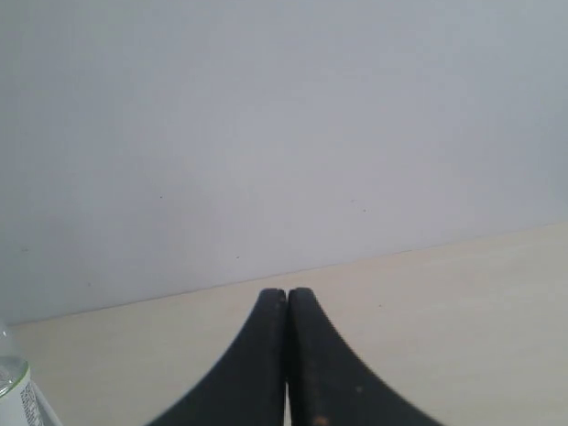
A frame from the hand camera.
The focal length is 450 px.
[INFO] viewer distance to the bottle at pixel (6, 392): 315mm
[INFO] viewer distance to the point at (345, 9): 584mm
[INFO] viewer distance to the point at (408, 201): 683mm
[INFO] viewer distance to the point at (335, 161): 660mm
